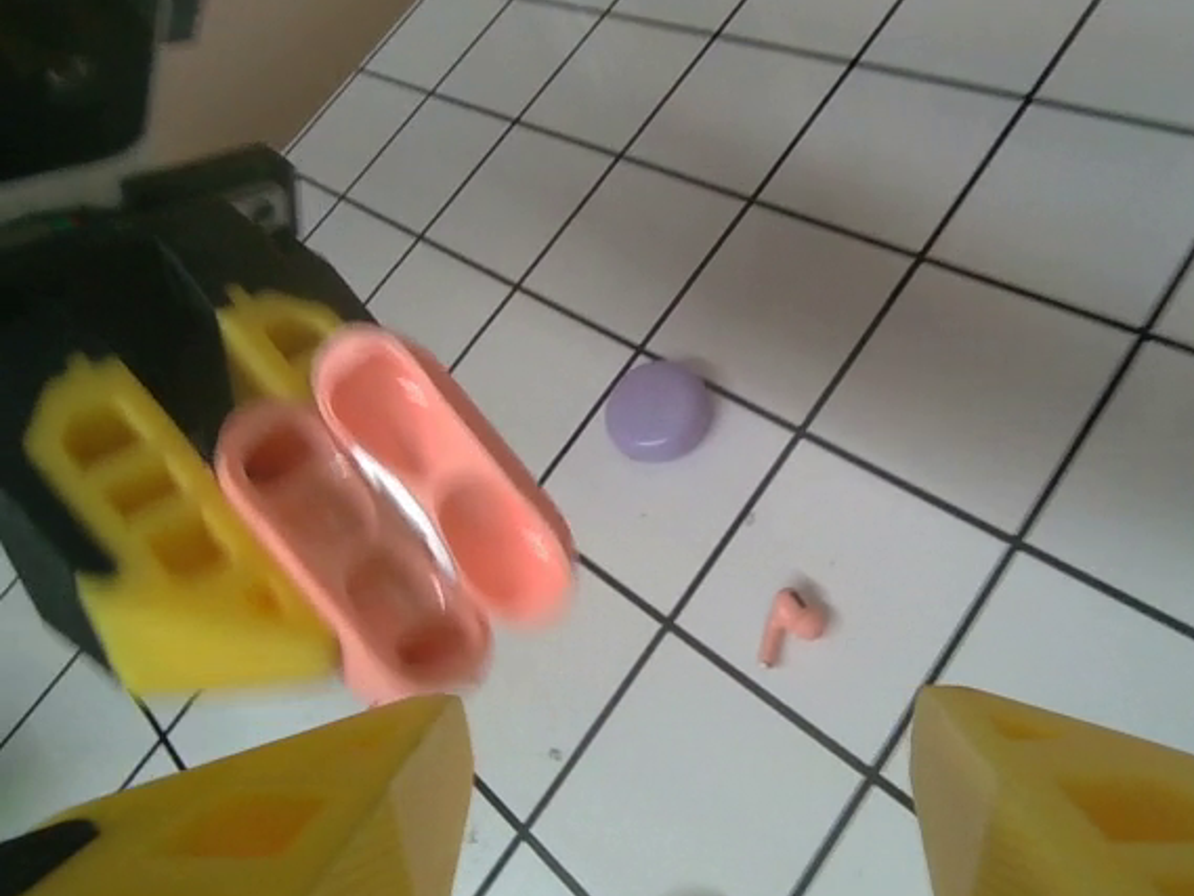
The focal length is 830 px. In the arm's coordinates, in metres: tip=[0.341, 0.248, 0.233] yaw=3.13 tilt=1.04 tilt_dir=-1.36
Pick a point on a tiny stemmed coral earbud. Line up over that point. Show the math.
Tiny stemmed coral earbud: pixel (792, 624)
Spot straight below the gripper: (928, 852)
Error right in the image ~ -0.037 m
Error up in the image ~ 0.080 m
Image right, in the arm's axes = (cos(yaw), sin(yaw)) = (cos(3.13), sin(3.13)) = (-1.000, 0.012)
Image up, in the arm's axes = (-sin(yaw), cos(yaw)) = (-0.012, -1.000)
Move = error right * image right + error up * image up = -0.037 * (-1.000, 0.012) + 0.080 * (-0.012, -1.000) = (0.036, -0.080) m
Goal = tip + move = (0.341, 0.248) + (0.036, -0.080) = (0.377, 0.168) m
Length of the move = sqrt(0.036**2 + (-0.080)**2) = 0.088 m
Lined up before moving (within 0.02 m)? 0.088 >= 0.02, so no
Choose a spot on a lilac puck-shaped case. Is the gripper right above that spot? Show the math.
Lilac puck-shaped case: pixel (659, 412)
Spot straight below the gripper: (928, 852)
Error right in the image ~ -0.086 m
Error up in the image ~ 0.180 m
Image right, in the arm's axes = (cos(yaw), sin(yaw)) = (cos(3.13), sin(3.13)) = (-1.000, 0.012)
Image up, in the arm's axes = (-sin(yaw), cos(yaw)) = (-0.012, -1.000)
Move = error right * image right + error up * image up = -0.086 * (-1.000, 0.012) + 0.180 * (-0.012, -1.000) = (0.084, -0.181) m
Goal = tip + move = (0.341, 0.248) + (0.084, -0.181) = (0.425, 0.067) m
Length of the move = sqrt(0.084**2 + (-0.181)**2) = 0.200 m
Lined up (within 0.02 m)? 0.200 >= 0.02, so no
